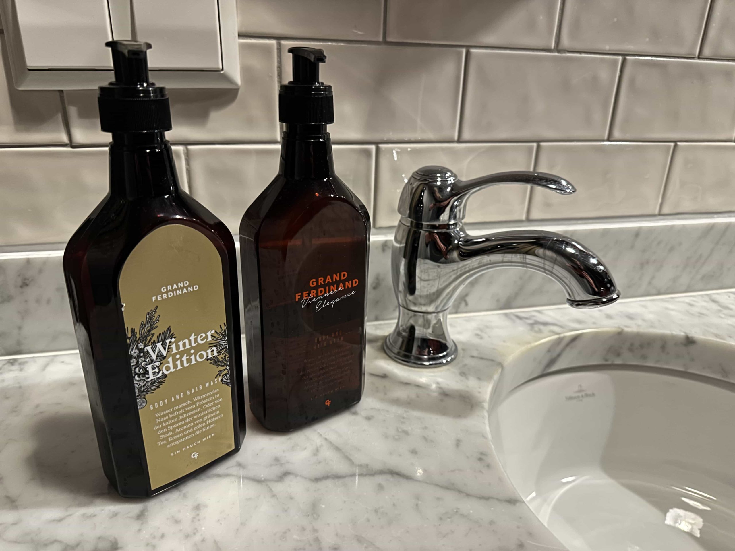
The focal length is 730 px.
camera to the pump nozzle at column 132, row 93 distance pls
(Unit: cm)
Roughly 31.3 centimetres.
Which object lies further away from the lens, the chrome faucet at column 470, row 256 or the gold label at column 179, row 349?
The chrome faucet.
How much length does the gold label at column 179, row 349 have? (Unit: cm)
Roughly 12.0 centimetres.
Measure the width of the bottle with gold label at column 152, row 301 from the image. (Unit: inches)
Roughly 3.0 inches.
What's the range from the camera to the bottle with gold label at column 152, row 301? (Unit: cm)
Roughly 33.5 centimetres.
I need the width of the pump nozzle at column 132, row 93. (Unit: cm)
Roughly 2.9 centimetres.
